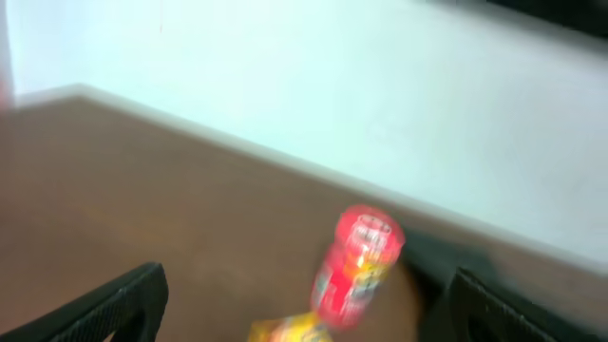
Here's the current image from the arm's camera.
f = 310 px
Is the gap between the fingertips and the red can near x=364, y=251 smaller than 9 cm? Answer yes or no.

No.

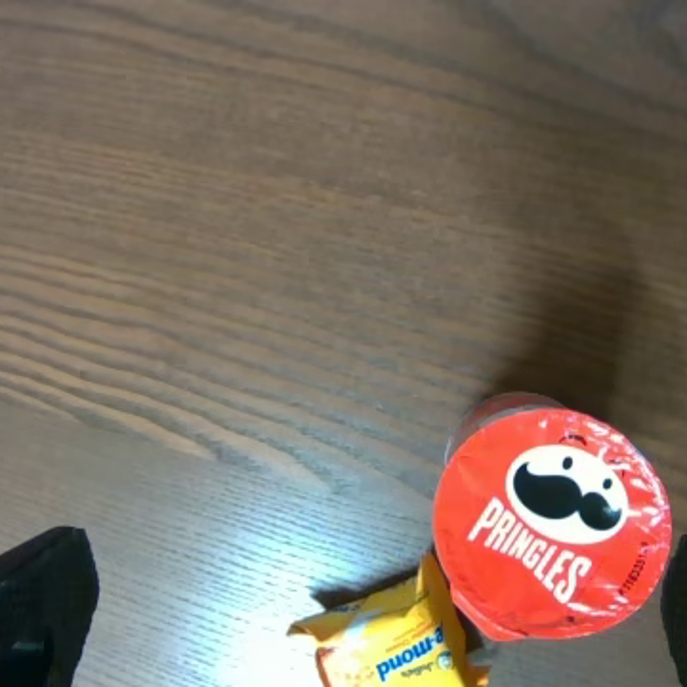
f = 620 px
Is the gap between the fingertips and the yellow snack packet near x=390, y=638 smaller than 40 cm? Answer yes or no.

Yes.

